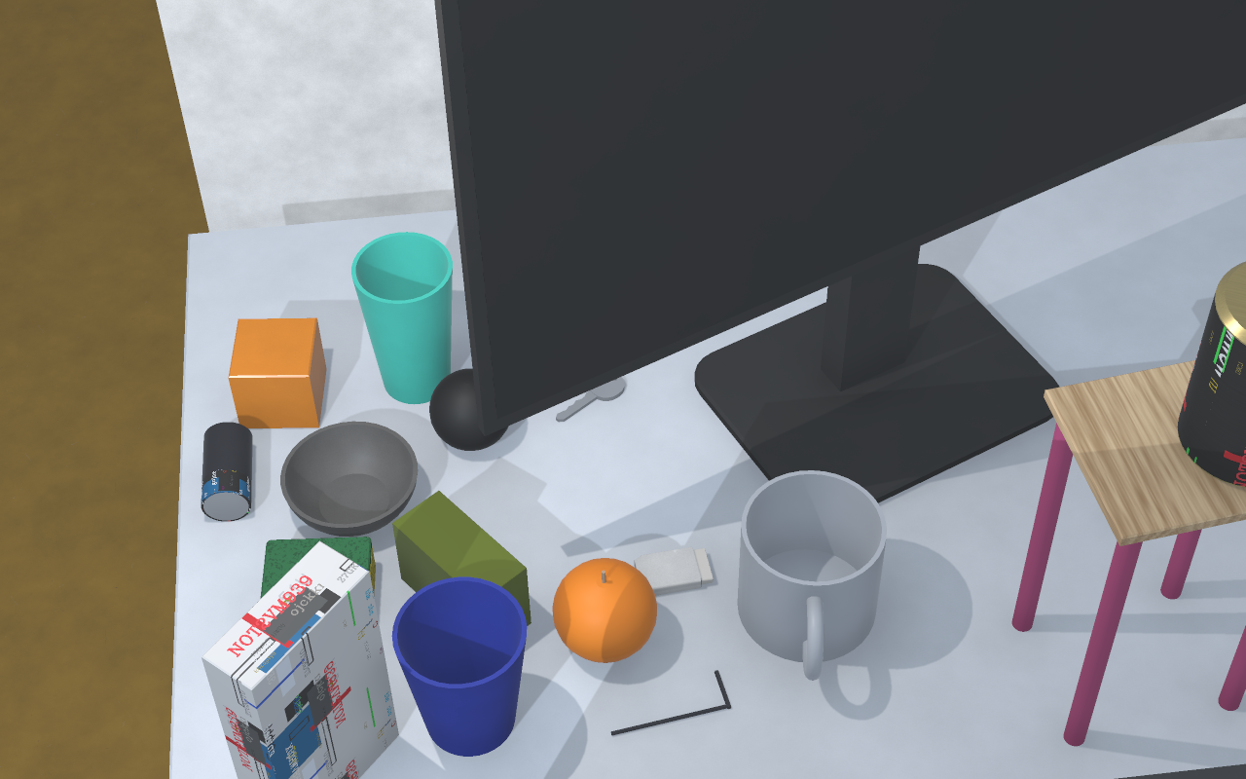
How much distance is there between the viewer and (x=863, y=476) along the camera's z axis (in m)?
1.371

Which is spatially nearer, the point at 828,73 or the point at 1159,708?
the point at 828,73

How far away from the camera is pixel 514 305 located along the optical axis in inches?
45.87

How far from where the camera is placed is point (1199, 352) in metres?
1.071

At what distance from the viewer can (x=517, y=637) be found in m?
1.212

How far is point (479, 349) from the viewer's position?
1.176 meters

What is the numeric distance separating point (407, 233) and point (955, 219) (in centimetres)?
37.0

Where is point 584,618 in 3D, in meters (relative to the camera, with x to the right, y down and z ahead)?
(-0.024, 0.141, 1.246)

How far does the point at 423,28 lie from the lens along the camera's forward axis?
5.333 ft

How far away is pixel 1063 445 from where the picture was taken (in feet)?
3.804

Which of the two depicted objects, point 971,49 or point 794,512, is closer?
point 971,49

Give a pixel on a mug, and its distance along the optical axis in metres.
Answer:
(810,547), 1.337 metres

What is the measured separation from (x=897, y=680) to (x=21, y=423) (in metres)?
1.672

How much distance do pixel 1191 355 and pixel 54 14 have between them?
2.260 metres

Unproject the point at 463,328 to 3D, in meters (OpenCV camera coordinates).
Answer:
(-0.116, -0.044, 1.482)

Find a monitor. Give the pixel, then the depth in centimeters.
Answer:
(788, 191), 122.6 centimeters

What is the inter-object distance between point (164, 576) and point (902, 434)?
1.328 m

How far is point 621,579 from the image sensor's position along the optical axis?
125.6 cm

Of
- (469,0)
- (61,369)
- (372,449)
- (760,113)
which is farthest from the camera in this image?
(61,369)
